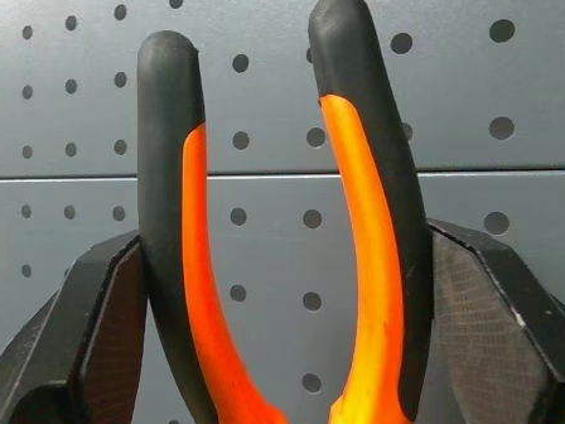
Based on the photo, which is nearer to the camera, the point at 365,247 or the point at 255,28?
the point at 365,247

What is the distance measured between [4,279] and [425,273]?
21.9 cm

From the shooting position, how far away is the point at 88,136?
207 millimetres

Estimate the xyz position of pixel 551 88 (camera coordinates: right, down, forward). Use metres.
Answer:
(0.079, -0.036, 0.149)

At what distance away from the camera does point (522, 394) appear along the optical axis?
0.219ft

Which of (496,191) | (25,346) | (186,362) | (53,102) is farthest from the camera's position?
(53,102)

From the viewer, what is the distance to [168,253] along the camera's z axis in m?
0.083

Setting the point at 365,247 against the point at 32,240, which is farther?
the point at 32,240

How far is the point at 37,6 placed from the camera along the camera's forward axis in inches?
8.39

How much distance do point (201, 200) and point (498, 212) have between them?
0.350 feet

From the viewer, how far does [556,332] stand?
0.067m

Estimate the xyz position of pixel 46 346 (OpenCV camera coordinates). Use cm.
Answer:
(-3.1, 1.8, 6.2)

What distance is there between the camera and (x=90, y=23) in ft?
0.665

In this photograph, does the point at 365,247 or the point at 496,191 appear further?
the point at 496,191

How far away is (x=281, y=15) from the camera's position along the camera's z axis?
173 mm

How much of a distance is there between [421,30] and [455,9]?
0.012m

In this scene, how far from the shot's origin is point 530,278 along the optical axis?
0.245ft

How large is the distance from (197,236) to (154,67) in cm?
3.2

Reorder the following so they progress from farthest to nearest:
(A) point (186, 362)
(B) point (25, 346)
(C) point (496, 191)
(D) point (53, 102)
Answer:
(D) point (53, 102) > (C) point (496, 191) > (A) point (186, 362) > (B) point (25, 346)

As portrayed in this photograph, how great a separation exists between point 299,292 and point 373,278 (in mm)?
92

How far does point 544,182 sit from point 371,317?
9.4 cm

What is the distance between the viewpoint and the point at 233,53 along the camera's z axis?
18.0 cm

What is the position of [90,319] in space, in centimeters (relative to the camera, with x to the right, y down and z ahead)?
(-2.6, 1.5, 6.5)
